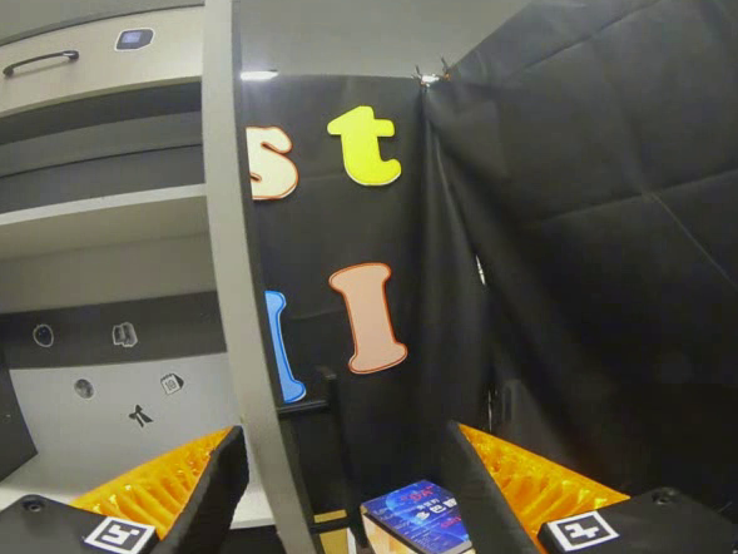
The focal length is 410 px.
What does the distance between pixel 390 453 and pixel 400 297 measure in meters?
0.485

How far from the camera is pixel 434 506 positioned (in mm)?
657

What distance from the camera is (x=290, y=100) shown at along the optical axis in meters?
1.031

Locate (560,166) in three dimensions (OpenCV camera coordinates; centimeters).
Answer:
(40.1, -25.5, 74.0)

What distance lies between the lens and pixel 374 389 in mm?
1001

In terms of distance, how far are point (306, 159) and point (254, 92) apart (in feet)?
0.930

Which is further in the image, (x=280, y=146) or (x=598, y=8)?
(x=280, y=146)

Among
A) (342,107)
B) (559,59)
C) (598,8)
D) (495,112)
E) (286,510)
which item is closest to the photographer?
(286,510)

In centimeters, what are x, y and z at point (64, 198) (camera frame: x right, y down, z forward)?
(-49.2, -14.0, 50.6)

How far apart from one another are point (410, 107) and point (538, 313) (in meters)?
0.818

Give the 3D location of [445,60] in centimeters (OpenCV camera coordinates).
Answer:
(28.1, -85.2, 120.7)

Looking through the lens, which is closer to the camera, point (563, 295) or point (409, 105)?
point (563, 295)

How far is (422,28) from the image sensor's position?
128.4 centimetres

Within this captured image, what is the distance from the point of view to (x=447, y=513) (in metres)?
0.625

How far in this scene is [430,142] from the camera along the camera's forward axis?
1173 millimetres

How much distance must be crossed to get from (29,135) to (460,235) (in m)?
1.023

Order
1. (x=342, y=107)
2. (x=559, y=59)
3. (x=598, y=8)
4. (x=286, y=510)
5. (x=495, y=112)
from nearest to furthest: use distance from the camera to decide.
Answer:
(x=286, y=510), (x=598, y=8), (x=559, y=59), (x=495, y=112), (x=342, y=107)

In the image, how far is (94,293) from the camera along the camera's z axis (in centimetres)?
54.7

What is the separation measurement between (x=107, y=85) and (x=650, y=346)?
93.4 cm

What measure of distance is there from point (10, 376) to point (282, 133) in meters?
0.922

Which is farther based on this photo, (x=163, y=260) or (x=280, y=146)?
(x=280, y=146)

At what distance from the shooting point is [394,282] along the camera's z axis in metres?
1.063

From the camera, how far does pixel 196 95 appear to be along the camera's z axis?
16.32 inches
